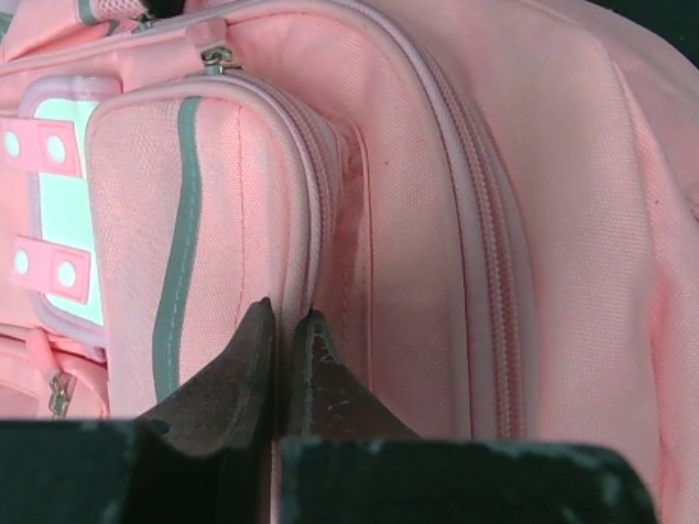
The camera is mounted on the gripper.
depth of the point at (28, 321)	293 mm.
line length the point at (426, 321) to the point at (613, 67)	82 mm.
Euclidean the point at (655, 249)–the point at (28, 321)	280 mm.
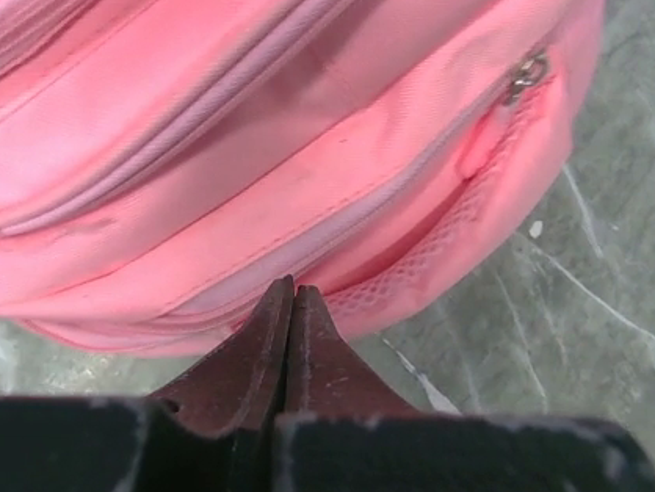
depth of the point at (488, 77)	154 mm.
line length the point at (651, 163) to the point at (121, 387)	258 mm.
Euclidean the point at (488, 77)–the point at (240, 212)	72 mm.
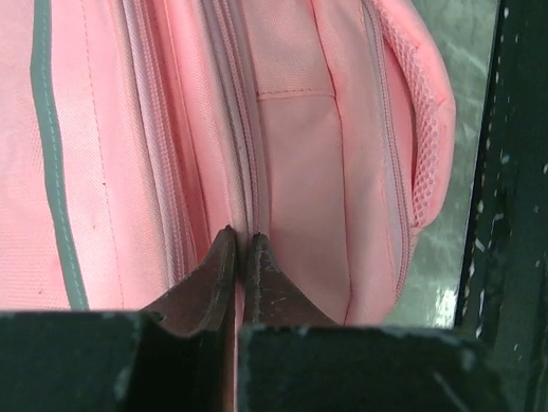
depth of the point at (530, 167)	246 mm.
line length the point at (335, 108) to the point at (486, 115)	139 mm.
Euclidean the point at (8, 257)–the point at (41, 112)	75 mm.
